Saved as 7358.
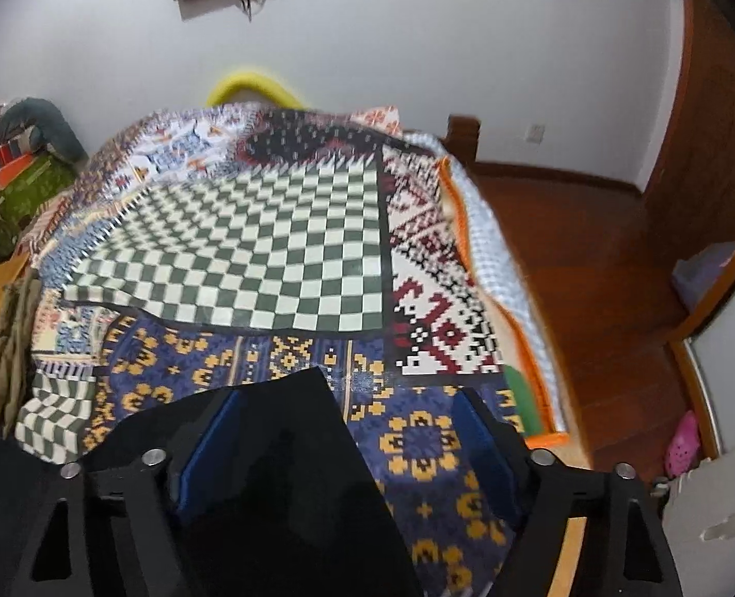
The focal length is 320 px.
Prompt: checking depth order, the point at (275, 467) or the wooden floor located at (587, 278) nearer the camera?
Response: the point at (275, 467)

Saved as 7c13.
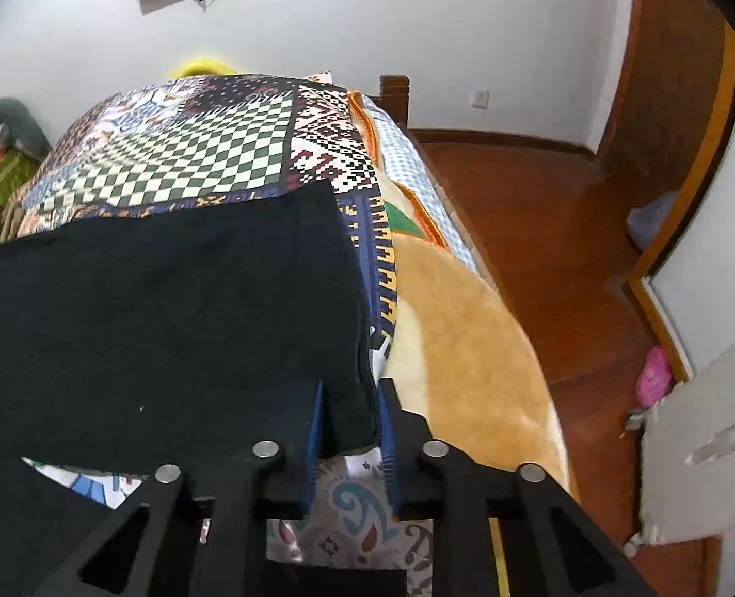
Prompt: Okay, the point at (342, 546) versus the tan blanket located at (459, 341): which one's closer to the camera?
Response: the point at (342, 546)

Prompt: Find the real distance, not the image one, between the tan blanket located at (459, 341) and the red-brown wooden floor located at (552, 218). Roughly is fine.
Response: 124 centimeters

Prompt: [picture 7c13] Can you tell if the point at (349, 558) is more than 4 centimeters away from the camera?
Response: yes

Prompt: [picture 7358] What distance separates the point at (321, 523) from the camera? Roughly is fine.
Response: 12 centimeters

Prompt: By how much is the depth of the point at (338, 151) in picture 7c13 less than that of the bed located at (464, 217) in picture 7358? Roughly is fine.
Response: 9 centimeters

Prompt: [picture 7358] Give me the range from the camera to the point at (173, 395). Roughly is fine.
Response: 16 centimeters

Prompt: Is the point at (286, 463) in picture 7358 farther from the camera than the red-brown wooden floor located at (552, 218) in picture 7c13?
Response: no

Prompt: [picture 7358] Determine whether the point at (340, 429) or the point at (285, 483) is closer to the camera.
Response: the point at (285, 483)

